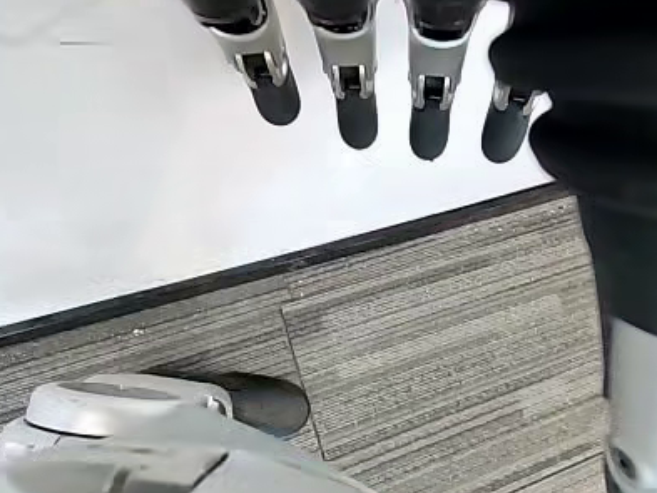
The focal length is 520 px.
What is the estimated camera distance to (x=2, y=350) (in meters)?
0.563

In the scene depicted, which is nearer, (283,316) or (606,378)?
(606,378)

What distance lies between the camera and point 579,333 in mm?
652

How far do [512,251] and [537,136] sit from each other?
62.8cm

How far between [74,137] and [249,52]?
16.8 cm

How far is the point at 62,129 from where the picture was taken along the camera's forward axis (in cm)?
27.2

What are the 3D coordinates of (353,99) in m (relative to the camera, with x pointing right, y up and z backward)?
(0.009, 0.048, -0.175)

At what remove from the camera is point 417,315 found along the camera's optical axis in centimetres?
62.4

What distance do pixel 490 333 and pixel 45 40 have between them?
544 mm

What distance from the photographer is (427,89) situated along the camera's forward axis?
0.168 m

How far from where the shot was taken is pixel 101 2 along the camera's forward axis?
22.9 cm

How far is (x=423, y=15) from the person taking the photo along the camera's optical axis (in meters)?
0.130

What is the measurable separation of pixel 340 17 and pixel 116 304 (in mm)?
511

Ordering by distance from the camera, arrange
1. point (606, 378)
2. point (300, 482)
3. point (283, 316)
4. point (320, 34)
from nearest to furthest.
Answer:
point (606, 378) → point (300, 482) → point (320, 34) → point (283, 316)

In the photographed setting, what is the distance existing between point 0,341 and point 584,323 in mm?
666

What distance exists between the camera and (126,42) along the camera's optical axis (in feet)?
0.801

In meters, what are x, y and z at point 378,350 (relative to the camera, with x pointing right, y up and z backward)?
(0.060, -0.123, -0.611)

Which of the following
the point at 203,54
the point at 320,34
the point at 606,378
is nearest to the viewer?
the point at 606,378

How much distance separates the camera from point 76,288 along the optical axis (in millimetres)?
432

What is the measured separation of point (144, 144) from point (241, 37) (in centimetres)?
17.0

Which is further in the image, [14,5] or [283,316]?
[283,316]

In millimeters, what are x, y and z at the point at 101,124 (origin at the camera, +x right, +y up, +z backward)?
(-108, 58, -274)
